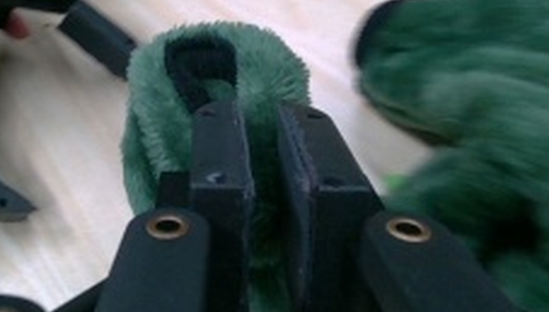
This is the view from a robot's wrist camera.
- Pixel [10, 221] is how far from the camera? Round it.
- 20 cm
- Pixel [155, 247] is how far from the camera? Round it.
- 6 cm
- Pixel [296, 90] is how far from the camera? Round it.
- 12 cm
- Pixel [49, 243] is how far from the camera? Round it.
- 20 cm
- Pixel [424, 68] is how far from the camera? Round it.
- 18 cm
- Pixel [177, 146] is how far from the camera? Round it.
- 11 cm
